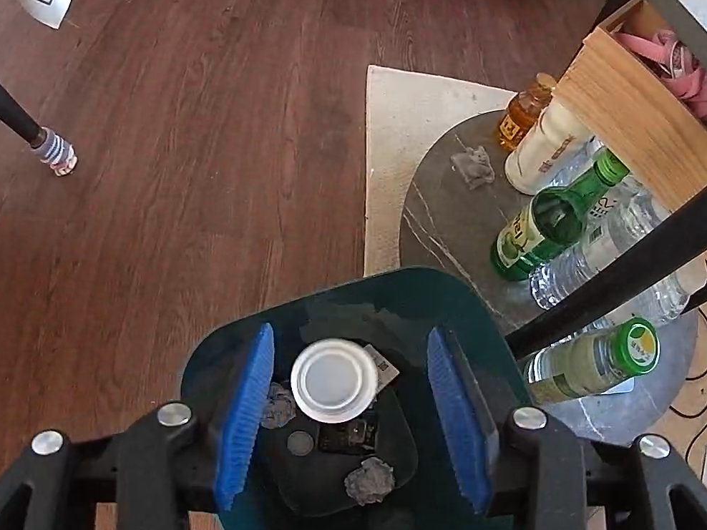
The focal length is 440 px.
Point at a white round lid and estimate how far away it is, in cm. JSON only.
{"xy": [334, 380], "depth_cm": 12.2}
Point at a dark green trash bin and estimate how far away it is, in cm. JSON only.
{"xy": [237, 526], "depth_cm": 23.4}
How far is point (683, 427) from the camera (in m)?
0.55
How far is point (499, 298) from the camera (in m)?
0.47
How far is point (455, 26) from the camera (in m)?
0.90
